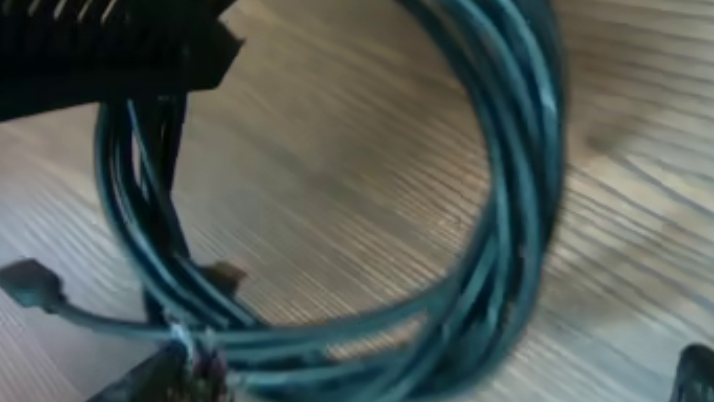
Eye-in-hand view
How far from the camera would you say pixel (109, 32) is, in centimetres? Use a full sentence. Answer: The distance from the camera to pixel (109, 32) is 15.0 cm.
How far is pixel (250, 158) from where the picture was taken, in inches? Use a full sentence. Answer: The z-distance from the camera to pixel (250, 158) is 15.8 in.
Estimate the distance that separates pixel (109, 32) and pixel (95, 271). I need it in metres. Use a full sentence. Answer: Pixel (109, 32) and pixel (95, 271) are 0.367 m apart.
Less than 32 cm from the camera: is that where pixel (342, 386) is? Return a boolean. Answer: True
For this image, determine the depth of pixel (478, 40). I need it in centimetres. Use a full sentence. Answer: The estimated depth of pixel (478, 40) from the camera is 14.7 cm.
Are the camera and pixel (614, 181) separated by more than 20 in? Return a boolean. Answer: False
